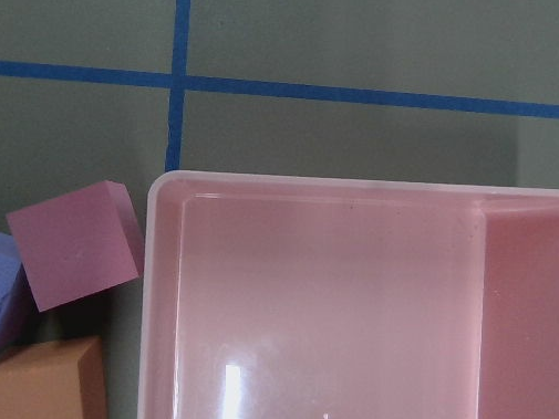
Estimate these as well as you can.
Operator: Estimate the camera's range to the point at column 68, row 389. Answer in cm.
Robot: 29.8 centimetres.
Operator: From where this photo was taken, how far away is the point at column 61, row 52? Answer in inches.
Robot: 13.6 inches.
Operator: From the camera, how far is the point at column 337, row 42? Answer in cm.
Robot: 37.0 centimetres.
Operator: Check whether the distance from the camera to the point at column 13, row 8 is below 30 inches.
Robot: Yes.
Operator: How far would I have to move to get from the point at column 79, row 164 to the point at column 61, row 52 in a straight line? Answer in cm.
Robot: 7.8 centimetres.
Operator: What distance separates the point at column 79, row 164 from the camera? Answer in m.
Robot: 0.349 metres.
